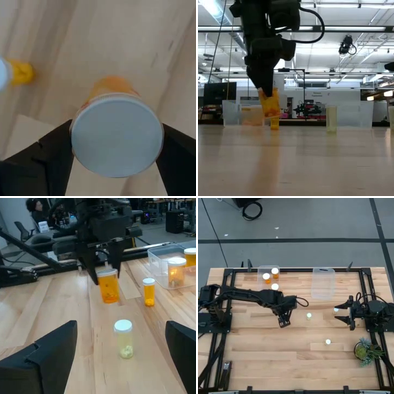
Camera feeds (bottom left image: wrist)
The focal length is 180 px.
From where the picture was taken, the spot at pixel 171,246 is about 0.617 metres away.
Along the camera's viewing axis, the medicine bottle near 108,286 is 0.374 metres out.
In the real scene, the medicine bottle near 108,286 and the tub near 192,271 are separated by 0.232 metres, point to point.
